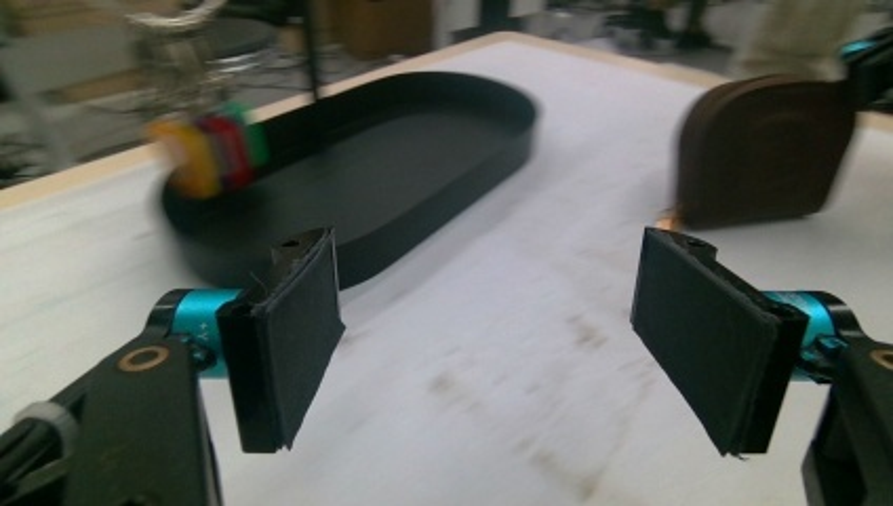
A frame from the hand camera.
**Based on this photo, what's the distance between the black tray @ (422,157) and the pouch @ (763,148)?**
22.5 cm

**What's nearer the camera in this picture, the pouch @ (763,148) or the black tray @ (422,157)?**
The pouch is closest.

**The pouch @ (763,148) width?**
10.0 cm wide.

